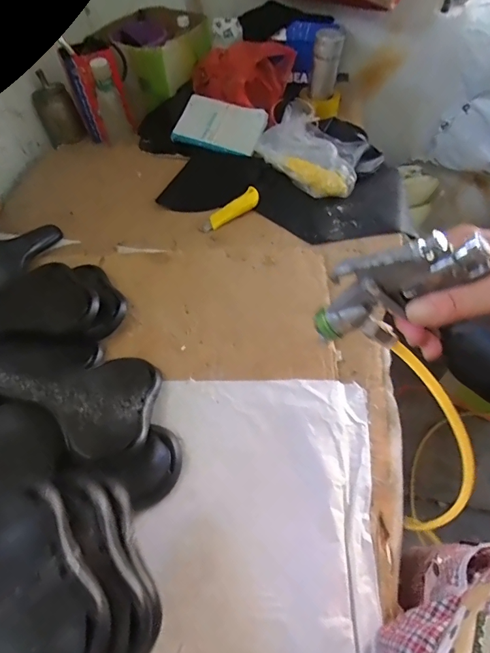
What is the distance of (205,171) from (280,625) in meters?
0.87

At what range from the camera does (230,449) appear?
57.7 cm

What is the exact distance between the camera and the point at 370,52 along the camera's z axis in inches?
49.17

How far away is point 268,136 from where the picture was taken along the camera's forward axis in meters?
0.89

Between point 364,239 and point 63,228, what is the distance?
0.62 metres

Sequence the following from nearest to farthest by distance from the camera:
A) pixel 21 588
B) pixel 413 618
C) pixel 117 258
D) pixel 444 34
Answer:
pixel 21 588
pixel 413 618
pixel 117 258
pixel 444 34

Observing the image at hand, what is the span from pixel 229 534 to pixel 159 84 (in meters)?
1.08

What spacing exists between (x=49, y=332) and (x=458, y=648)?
0.63 meters

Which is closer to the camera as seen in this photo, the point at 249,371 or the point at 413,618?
the point at 413,618

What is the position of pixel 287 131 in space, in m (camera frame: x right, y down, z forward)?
(0.094, -0.429, 0.883)

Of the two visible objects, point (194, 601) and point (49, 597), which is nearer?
point (49, 597)

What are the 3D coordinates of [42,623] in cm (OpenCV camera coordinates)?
(-16.3, 23.9, 32.4)

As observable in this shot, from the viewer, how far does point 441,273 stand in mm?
260

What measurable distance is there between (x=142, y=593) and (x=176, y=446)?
0.21m

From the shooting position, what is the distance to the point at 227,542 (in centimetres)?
51.9

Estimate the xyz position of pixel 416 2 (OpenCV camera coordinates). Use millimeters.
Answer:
(465, -878, 1089)

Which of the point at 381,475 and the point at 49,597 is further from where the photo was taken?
the point at 381,475

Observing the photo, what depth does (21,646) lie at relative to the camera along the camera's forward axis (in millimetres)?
312

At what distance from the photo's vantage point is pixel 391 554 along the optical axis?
53.1cm

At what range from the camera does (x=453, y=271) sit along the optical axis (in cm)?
25.5

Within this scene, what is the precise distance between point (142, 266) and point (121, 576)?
1.716ft

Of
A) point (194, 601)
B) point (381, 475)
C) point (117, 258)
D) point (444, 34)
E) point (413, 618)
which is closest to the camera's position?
point (413, 618)

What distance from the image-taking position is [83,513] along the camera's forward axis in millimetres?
380
